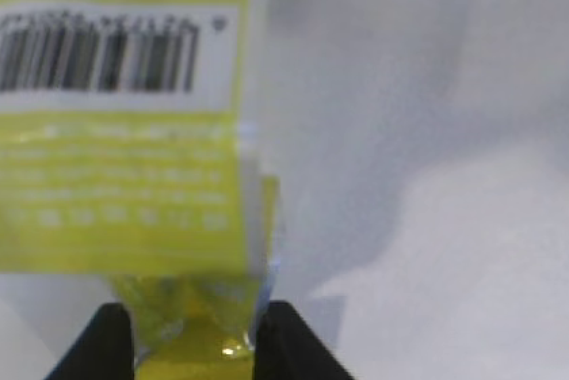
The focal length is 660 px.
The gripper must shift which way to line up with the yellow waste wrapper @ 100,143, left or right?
Looks like left.
